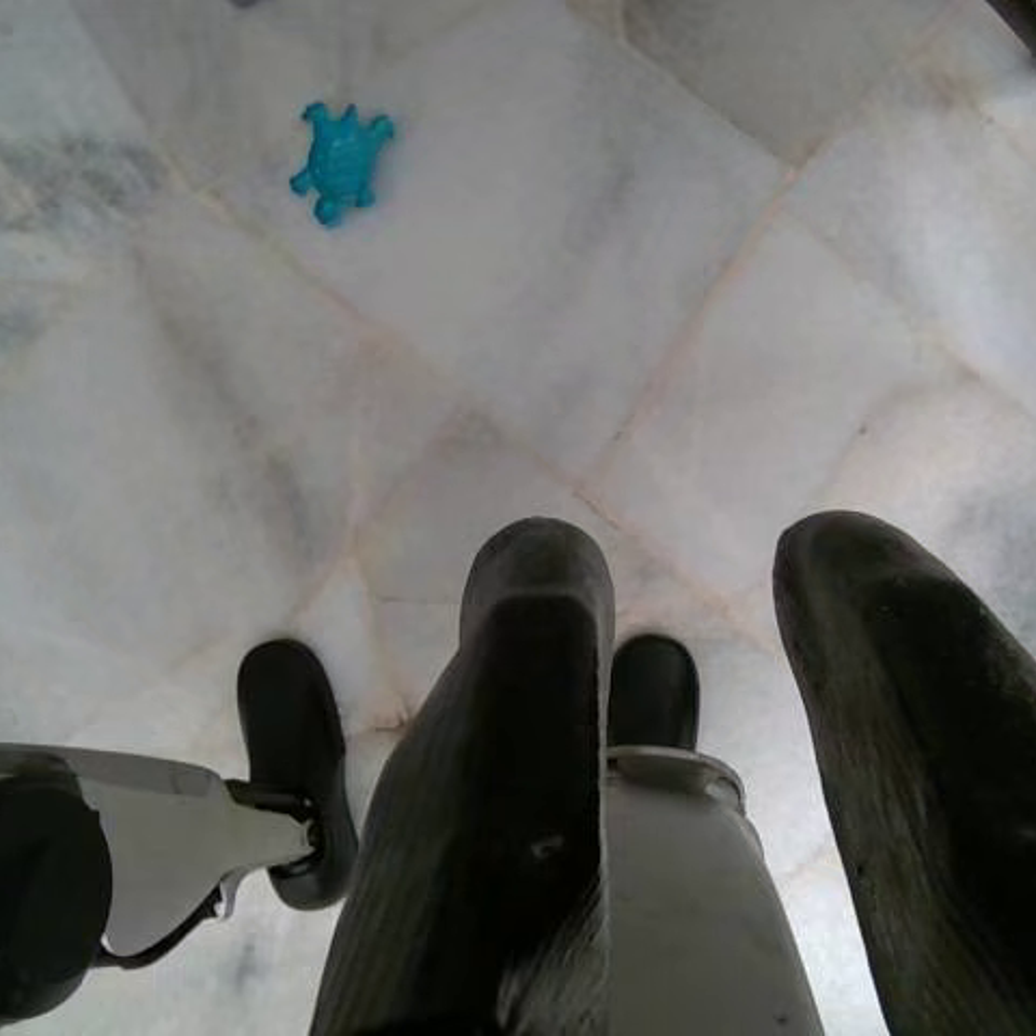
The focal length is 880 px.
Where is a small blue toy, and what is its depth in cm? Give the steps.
Pixel: (346, 150)
Opposite edges: (328, 226), (351, 107)
Size in pixels = √((351 − 328)² + (226 − 107)²) = 121 px
True size ≈ 8.9 cm
Distance from the camera = focal length × true size / size in pixels = 880 × 8.9 / 121 = 64.7 cm
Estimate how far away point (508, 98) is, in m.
0.65
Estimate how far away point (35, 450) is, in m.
0.67
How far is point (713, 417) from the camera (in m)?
0.64
